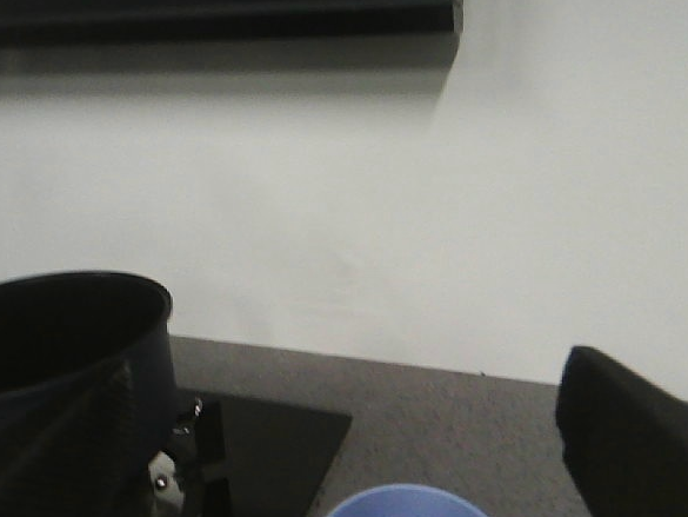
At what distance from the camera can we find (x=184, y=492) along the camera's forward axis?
0.41 metres

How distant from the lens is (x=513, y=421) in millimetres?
494

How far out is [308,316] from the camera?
1.986 feet

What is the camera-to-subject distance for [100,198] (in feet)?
2.10

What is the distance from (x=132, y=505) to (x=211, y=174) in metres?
0.32

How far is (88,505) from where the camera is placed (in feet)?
0.32

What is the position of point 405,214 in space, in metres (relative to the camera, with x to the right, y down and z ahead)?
(0.057, -0.041, 0.535)

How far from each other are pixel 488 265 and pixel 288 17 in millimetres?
274

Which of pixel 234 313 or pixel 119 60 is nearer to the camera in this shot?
pixel 119 60

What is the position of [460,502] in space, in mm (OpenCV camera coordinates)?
(53, 111, 270)

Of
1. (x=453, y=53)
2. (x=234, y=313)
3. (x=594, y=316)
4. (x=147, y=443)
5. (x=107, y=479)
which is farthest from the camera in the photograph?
(x=234, y=313)

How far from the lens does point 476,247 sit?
0.53 m

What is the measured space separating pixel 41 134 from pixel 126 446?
0.62m

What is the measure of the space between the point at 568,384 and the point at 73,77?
2.036 ft

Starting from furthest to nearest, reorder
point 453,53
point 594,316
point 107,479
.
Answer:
1. point 594,316
2. point 453,53
3. point 107,479

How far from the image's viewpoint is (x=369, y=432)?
48.9 centimetres

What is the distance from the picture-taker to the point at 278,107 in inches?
21.21

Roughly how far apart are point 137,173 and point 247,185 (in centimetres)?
12.9

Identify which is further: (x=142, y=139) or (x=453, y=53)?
(x=142, y=139)

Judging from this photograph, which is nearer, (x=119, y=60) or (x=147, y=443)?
(x=147, y=443)

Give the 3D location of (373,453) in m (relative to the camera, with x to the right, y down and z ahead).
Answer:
(0.023, 0.155, 0.465)

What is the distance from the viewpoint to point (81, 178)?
2.091 ft

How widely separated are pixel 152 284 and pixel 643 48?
0.40 metres
